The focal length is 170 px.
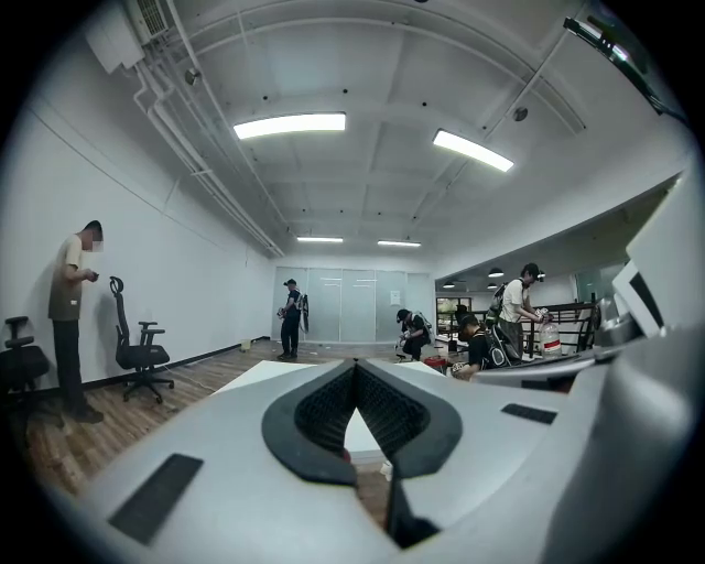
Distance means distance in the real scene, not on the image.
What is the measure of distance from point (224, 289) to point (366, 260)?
394.5 cm

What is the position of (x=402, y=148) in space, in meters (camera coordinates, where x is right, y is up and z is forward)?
(0.864, 2.272, 2.350)

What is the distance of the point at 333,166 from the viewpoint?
2851mm

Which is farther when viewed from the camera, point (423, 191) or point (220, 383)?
point (423, 191)

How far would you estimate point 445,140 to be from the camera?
1302 millimetres

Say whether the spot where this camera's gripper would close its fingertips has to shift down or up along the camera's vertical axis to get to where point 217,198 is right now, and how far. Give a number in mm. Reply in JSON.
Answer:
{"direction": "up", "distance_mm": 1368}

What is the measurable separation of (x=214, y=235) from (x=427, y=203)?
4707 millimetres

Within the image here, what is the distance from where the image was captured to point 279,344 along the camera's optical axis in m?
4.06

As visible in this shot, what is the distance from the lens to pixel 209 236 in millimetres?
2382

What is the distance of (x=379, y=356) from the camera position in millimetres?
3484

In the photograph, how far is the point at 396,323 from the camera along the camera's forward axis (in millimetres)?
4942

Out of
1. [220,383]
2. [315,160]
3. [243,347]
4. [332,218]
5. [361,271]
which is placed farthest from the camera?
[361,271]

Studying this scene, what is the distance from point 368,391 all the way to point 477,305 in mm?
7431

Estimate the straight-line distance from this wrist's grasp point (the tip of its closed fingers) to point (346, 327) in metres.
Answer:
4.86

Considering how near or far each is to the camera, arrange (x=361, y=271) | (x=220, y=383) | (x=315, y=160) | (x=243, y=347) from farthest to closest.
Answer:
(x=361, y=271), (x=243, y=347), (x=315, y=160), (x=220, y=383)

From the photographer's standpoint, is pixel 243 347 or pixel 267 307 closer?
pixel 243 347

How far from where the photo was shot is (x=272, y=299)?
15.595 feet

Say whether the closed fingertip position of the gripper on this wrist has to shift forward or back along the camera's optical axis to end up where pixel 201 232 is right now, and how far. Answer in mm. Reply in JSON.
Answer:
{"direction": "forward", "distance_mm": 2045}

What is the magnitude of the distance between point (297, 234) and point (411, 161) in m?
3.80

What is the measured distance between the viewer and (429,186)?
308.5cm

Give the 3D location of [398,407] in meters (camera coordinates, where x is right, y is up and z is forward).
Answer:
(0.022, -0.062, 0.068)

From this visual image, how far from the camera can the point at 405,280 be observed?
5243 mm

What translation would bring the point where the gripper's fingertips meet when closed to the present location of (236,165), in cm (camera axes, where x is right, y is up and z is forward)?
(-192.0, 194.3, 197.7)

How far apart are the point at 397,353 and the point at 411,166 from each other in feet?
13.33

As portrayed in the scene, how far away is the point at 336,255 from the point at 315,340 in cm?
270.1

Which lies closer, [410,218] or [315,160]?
[315,160]

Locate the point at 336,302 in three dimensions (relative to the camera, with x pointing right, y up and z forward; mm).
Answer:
(-471, -667, 4905)
